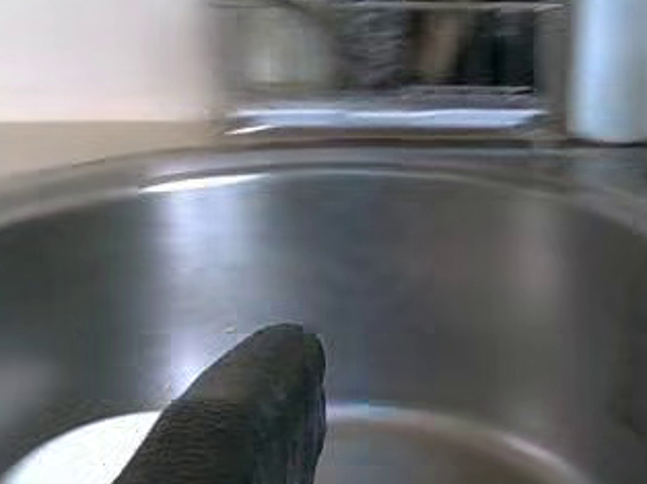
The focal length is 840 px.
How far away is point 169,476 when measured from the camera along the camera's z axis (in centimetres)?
6.7

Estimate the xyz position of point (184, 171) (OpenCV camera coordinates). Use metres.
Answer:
(-0.078, -0.040, 0.498)

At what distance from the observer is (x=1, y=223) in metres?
0.444

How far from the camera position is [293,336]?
0.101m

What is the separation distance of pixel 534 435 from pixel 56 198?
0.298m

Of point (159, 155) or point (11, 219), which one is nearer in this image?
point (11, 219)

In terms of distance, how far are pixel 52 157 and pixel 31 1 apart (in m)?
0.124

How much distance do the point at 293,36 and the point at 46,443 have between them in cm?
27.7

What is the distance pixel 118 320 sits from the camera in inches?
18.84

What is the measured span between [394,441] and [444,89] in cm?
21.7

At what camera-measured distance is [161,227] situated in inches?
19.24

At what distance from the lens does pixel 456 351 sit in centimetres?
49.6

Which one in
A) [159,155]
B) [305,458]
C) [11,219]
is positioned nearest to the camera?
[305,458]

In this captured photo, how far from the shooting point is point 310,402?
92mm

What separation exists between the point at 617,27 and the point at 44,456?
0.398 meters

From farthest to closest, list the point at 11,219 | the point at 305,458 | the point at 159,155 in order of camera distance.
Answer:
the point at 159,155, the point at 11,219, the point at 305,458

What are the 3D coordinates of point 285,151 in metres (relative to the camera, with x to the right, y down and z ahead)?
(-0.022, -0.054, 0.514)

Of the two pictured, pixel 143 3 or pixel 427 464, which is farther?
pixel 143 3

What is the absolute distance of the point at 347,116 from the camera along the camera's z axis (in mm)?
511

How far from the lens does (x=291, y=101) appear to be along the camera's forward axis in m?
0.524

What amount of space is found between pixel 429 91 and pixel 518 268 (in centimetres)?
12.3

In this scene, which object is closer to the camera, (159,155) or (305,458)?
(305,458)

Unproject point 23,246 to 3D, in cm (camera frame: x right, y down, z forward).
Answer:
(-15.1, 0.3, 45.0)
